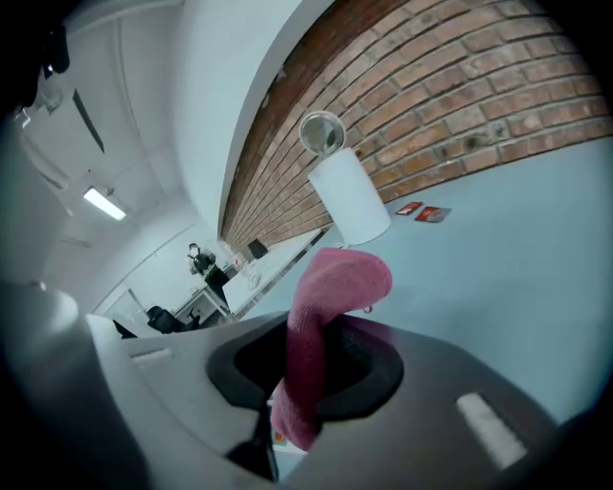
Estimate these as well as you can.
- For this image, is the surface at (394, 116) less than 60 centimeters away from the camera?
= yes
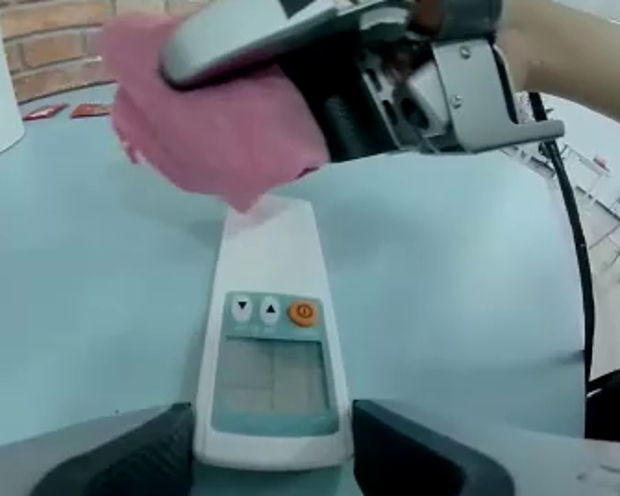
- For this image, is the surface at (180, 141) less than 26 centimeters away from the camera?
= yes
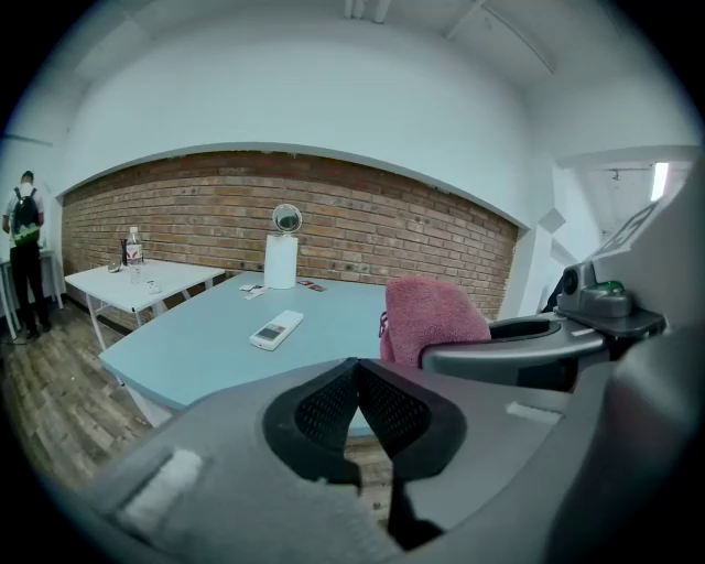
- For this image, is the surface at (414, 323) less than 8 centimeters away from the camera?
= no
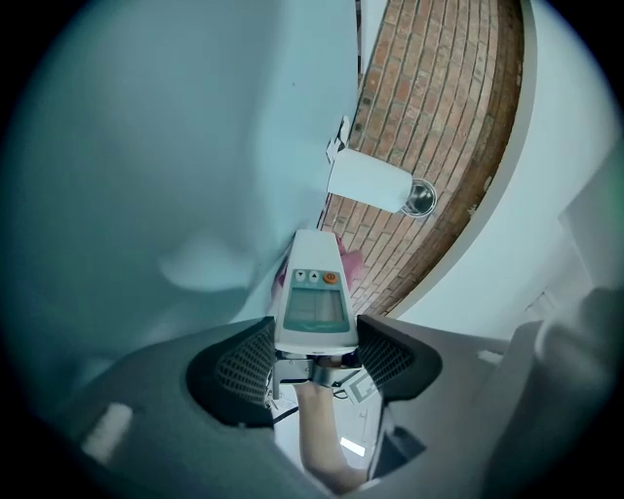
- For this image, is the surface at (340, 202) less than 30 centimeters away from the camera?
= no
